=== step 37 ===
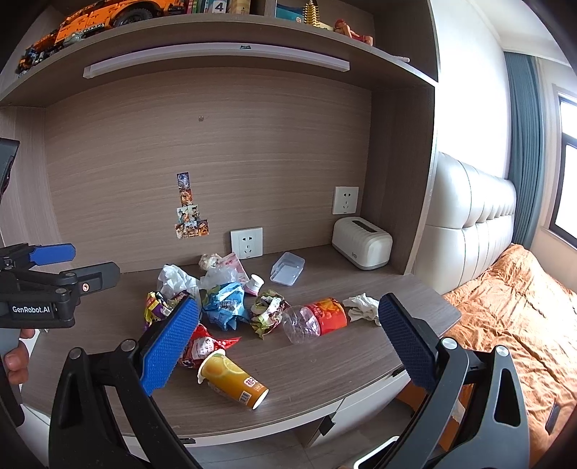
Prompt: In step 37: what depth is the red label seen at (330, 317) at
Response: 355 millimeters

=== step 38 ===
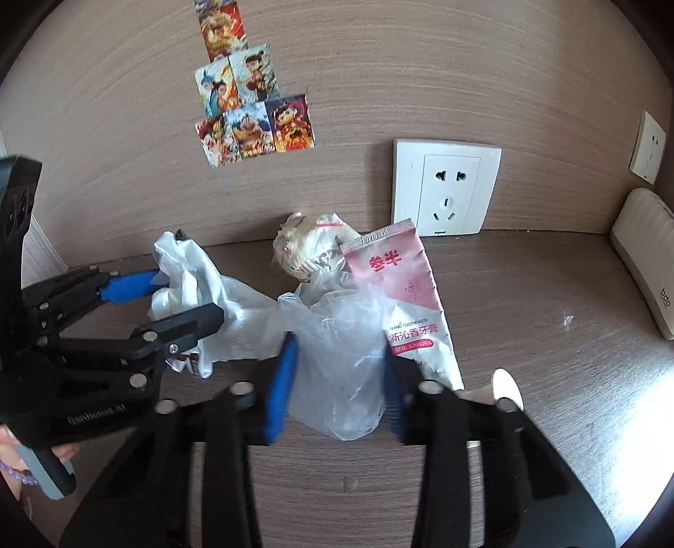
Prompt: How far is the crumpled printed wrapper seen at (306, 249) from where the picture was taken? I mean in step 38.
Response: 164 millimeters

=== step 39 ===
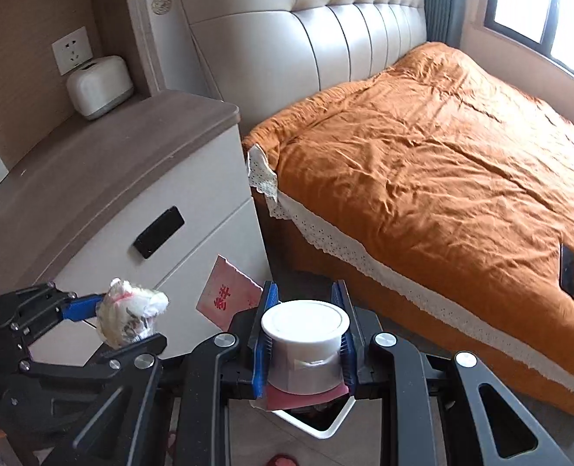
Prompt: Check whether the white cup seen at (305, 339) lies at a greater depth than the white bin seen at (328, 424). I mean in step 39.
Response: no

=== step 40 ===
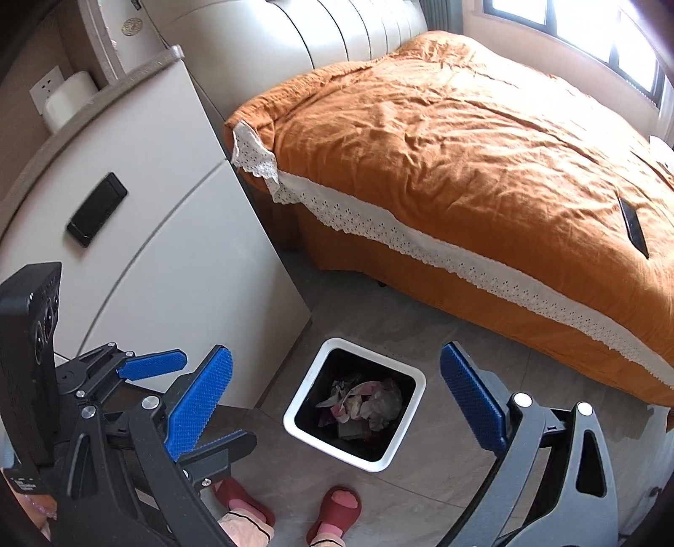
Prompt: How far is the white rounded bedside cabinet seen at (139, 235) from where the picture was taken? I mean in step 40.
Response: 223 millimeters

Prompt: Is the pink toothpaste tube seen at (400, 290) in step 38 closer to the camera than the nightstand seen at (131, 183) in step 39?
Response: yes

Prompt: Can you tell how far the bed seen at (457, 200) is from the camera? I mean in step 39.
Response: 548 millimeters

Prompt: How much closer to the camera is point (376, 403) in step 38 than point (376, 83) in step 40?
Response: 473 millimeters

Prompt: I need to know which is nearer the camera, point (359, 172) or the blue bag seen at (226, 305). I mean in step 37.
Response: the blue bag seen at (226, 305)

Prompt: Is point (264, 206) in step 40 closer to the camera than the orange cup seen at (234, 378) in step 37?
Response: no

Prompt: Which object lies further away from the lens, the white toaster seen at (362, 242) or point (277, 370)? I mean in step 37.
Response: the white toaster seen at (362, 242)

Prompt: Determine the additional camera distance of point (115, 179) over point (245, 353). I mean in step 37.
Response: 67 millimeters

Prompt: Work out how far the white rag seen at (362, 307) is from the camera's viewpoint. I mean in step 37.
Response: 402 millimeters

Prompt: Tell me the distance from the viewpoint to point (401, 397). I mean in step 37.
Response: 707 millimeters

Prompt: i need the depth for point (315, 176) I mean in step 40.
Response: 469 millimeters

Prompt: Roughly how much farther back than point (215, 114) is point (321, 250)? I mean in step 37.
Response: 231 millimeters

